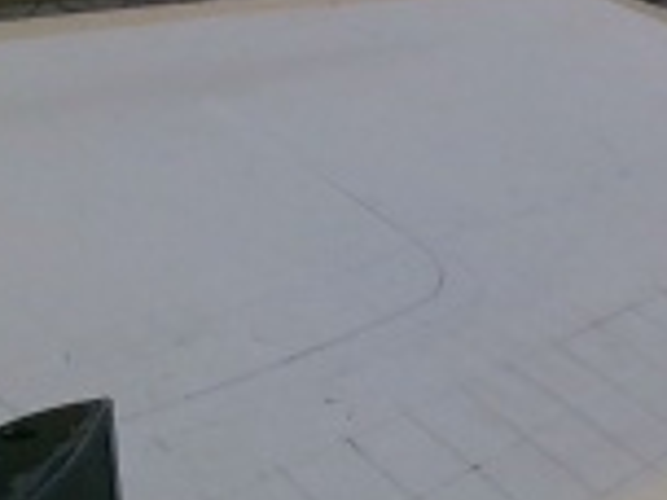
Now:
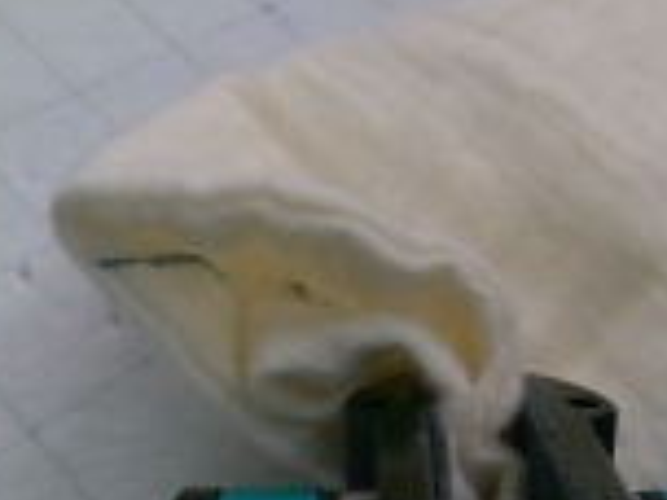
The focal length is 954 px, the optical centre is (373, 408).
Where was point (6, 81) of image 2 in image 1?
out of view
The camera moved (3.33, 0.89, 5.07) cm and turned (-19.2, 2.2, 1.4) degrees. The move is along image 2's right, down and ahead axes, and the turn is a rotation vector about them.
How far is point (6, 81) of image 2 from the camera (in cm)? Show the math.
Match in image 1: out of view, so can't triangulate
Depth by eye ≈ 14.6 cm
